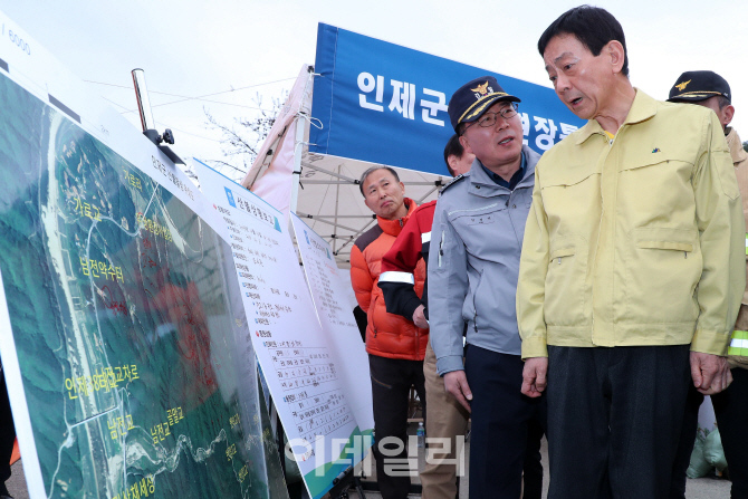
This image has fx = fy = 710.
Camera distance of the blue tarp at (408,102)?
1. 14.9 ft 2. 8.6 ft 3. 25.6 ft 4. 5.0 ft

1

